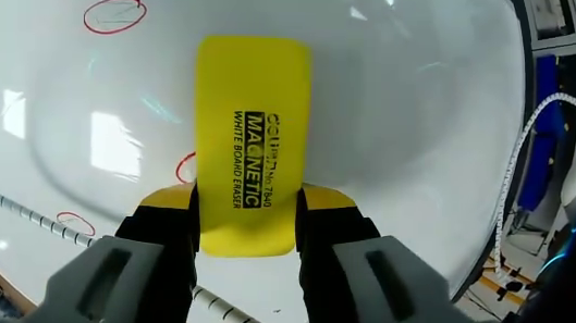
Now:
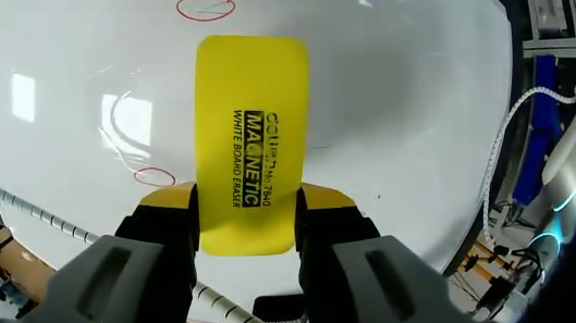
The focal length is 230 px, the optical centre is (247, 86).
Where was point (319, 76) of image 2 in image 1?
hidden
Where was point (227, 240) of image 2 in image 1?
moved
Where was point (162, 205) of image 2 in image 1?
on the gripper
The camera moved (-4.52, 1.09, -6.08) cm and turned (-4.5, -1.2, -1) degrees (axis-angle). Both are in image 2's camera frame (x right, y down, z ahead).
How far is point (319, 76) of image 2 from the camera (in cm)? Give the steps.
Same point in image 1: hidden, so can't triangulate
Depth by eye ≈ 18.4 cm
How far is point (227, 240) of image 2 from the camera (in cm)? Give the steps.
Same point in image 1: it moved, so can't triangulate
Depth by eye ≈ 8.6 cm
